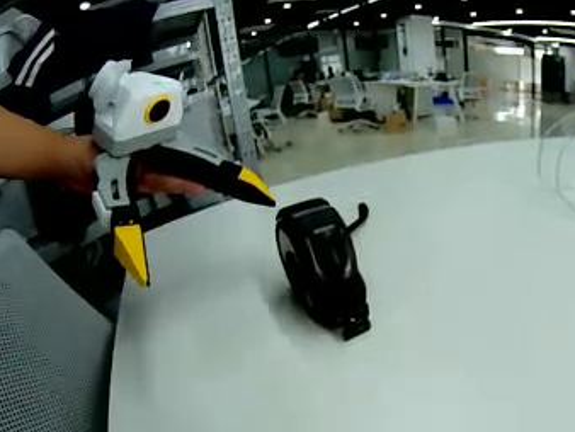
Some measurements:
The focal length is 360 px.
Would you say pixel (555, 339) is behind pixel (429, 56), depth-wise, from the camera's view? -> No
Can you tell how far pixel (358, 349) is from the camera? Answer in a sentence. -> From the viewpoint of this photo, pixel (358, 349) is 23.7 cm away.
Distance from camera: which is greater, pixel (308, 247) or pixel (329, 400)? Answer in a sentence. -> Between pixel (308, 247) and pixel (329, 400), the object deeper in the scene is pixel (308, 247).
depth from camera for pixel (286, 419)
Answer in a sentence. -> The camera sees pixel (286, 419) at a depth of 19.4 cm.
